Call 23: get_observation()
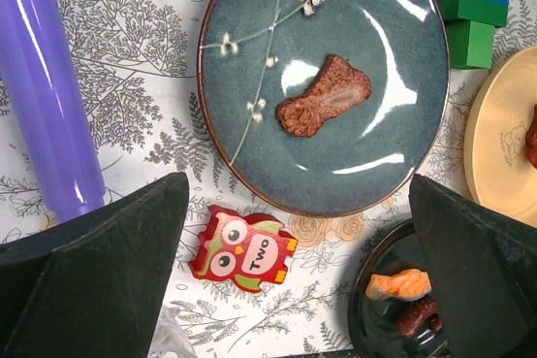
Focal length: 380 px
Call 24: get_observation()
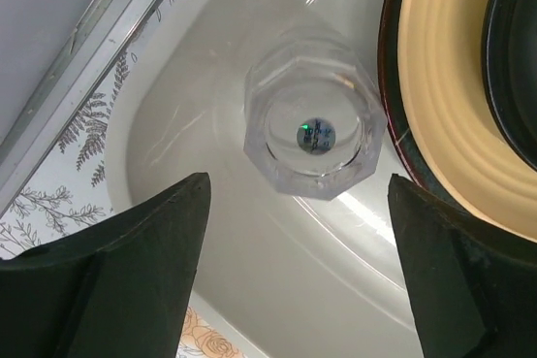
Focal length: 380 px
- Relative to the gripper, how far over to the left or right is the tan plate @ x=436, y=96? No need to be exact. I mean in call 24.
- 0.06 m right
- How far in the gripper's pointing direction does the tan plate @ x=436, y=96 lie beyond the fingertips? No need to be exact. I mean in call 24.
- 0.03 m
